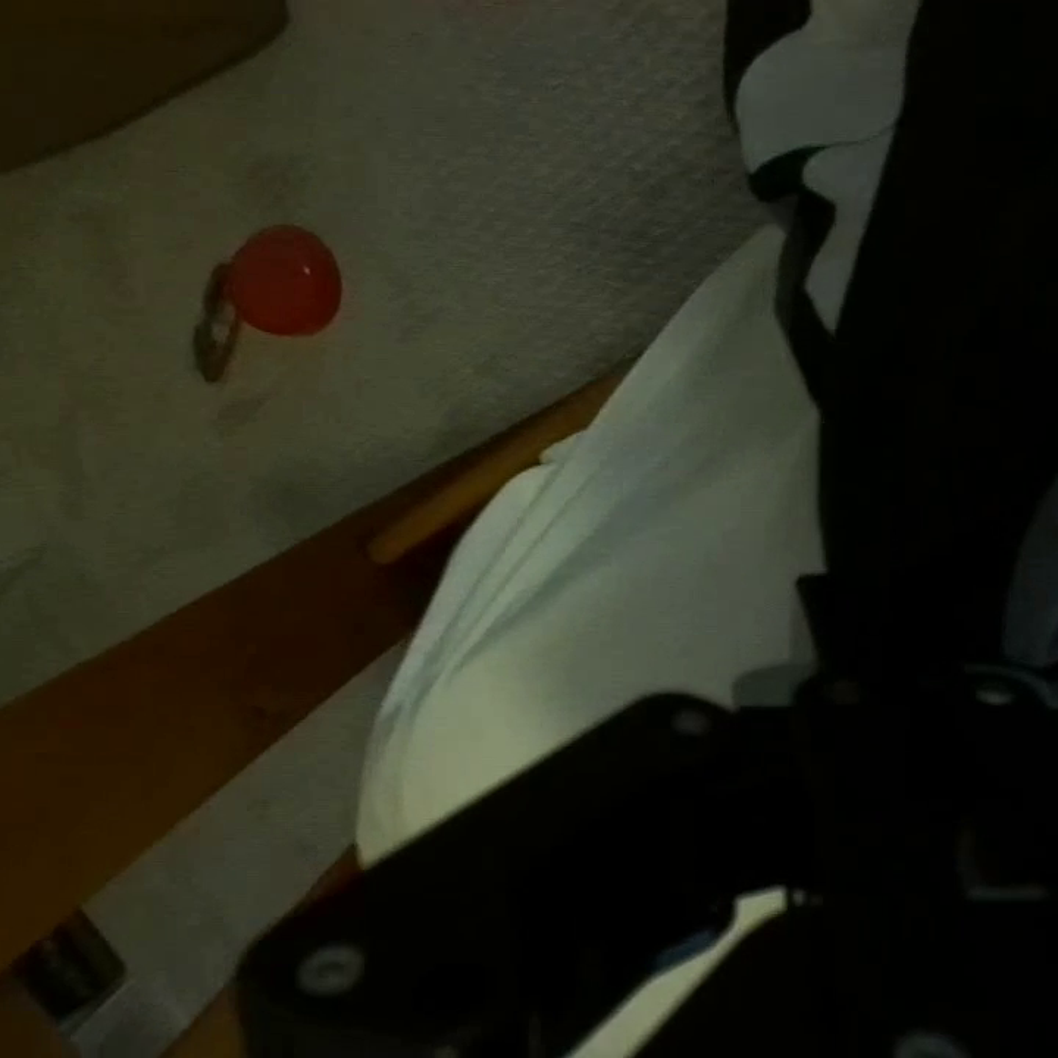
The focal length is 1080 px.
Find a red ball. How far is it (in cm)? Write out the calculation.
Position in the image: (284, 274)
Endpoints: (225, 279), (340, 279)
Apparent size = 340 - 225 = 115 px
Physical size ≈ 11.7 cm
Depth = focal length × physical size / apparent size = 1080 × 11.7 / 115 = 109.9 cm
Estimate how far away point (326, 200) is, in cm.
114.3
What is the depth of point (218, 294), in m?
1.196
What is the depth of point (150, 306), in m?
1.236
